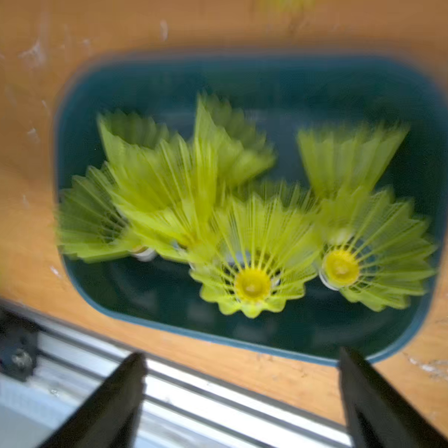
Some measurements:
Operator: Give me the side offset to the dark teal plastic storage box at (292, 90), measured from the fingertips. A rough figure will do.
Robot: Just about 4 centimetres right.
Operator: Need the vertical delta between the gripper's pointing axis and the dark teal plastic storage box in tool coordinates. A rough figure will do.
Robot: Should be 9 centimetres up.
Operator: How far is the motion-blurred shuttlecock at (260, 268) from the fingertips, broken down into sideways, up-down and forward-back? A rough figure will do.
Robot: 1 centimetre right, 0 centimetres up and 5 centimetres forward, relative to the hand.
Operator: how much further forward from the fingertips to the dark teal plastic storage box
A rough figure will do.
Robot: 12 centimetres along the approach axis.
